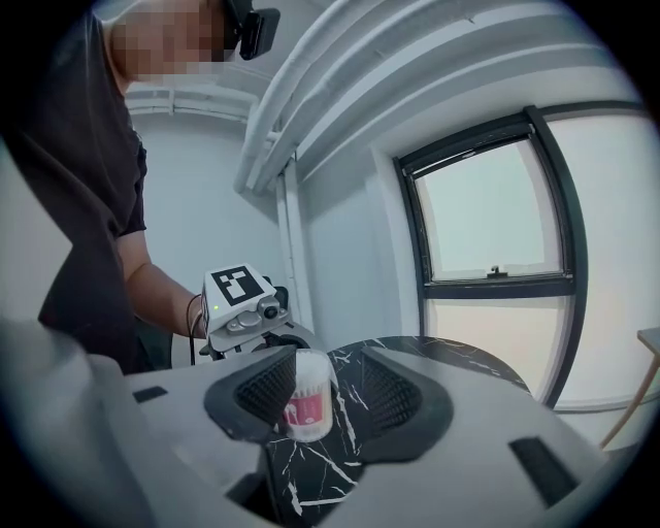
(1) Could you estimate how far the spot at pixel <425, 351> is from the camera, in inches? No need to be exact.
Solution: around 22in
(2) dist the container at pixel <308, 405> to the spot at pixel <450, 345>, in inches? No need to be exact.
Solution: around 28in
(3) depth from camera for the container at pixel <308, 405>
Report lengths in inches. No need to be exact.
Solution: around 4in
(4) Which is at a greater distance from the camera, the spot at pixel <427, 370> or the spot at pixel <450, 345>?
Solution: the spot at pixel <450, 345>
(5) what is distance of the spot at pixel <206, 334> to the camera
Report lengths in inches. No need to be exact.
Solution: around 6in
